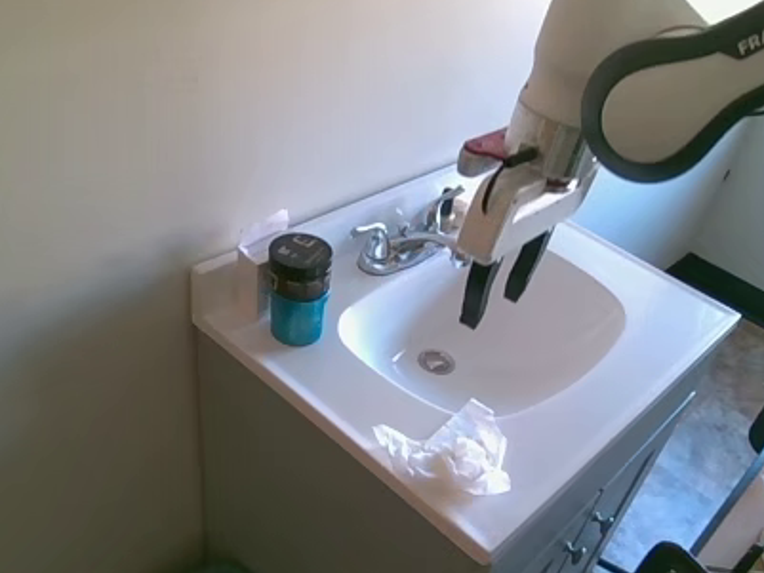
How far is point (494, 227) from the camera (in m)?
0.66
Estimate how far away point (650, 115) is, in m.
0.53
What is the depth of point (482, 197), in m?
0.65
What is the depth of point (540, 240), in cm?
79.3
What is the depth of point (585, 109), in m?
0.57
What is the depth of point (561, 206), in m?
0.76
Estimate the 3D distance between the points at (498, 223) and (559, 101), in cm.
11.2
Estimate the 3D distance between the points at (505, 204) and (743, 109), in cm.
19.9
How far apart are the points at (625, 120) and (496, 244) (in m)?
0.17
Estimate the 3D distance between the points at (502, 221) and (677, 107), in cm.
17.9
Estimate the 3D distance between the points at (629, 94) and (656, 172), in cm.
6.1
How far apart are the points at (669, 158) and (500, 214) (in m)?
0.15
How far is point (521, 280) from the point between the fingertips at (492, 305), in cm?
4.5
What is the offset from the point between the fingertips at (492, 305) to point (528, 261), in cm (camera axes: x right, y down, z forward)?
3.8, -4.7, -0.3
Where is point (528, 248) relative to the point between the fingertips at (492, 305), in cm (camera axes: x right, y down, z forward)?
3.7, -6.0, -0.9
